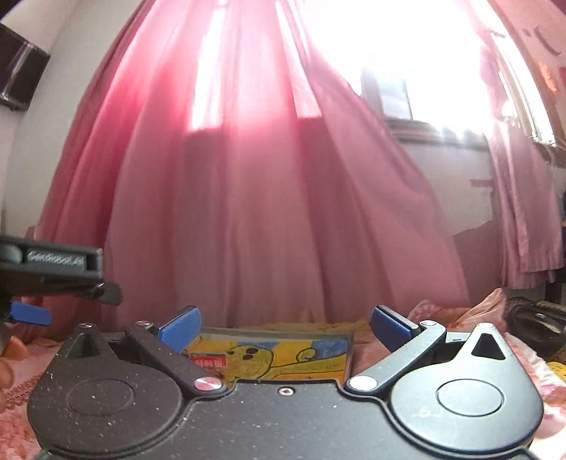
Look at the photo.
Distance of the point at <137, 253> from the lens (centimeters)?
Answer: Close to 56.9 cm.
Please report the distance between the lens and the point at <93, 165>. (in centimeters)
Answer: Around 50.1 cm.
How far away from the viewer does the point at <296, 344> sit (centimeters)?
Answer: Depth: 47.3 cm.
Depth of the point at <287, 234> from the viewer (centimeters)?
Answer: Around 59.0 cm.
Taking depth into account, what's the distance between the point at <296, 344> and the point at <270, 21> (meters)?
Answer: Looks like 0.839 m.
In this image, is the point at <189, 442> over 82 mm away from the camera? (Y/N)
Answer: N
